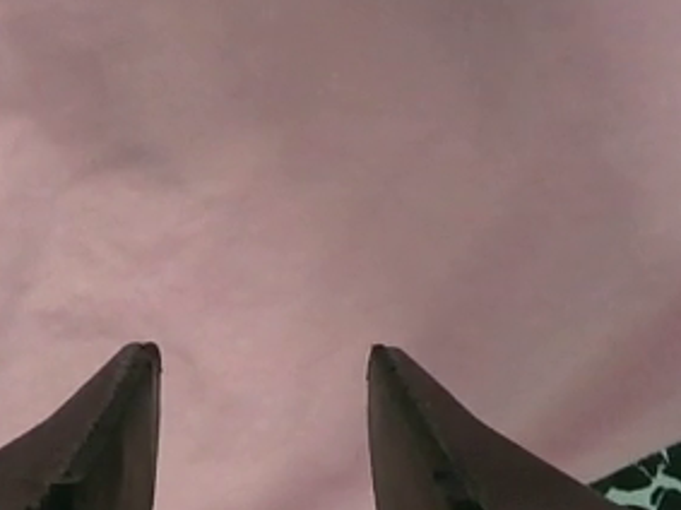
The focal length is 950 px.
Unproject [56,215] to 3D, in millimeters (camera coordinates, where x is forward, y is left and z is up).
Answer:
(205, 63, 9)

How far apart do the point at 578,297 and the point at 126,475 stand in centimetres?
12.2

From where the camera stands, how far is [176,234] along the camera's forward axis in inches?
8.10

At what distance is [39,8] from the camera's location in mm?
182

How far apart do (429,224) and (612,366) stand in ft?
0.17

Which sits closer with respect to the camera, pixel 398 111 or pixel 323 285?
pixel 398 111

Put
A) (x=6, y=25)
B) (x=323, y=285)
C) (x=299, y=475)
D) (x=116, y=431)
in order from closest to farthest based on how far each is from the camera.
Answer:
(x=116, y=431) → (x=6, y=25) → (x=323, y=285) → (x=299, y=475)

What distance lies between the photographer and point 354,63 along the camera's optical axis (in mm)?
184

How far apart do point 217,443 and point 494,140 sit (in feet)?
0.34

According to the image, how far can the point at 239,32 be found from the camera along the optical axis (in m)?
0.18

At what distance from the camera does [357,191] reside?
0.648 ft

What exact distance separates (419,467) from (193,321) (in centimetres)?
12.4

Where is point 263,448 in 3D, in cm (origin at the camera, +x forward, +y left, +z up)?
(23.4, 1.9, -4.8)

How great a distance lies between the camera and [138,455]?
0.404 ft

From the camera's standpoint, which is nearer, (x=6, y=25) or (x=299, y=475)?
(x=6, y=25)

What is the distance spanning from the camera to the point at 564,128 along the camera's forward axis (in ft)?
0.62

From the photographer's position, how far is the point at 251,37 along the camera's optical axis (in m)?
0.18

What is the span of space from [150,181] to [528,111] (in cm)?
7.9

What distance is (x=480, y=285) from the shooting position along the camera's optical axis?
20.7 cm

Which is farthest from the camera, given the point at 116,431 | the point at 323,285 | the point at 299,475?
the point at 299,475

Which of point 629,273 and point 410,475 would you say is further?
point 629,273

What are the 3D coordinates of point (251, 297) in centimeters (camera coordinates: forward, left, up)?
(21.2, 2.0, -0.9)

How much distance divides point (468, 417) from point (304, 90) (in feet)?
0.30
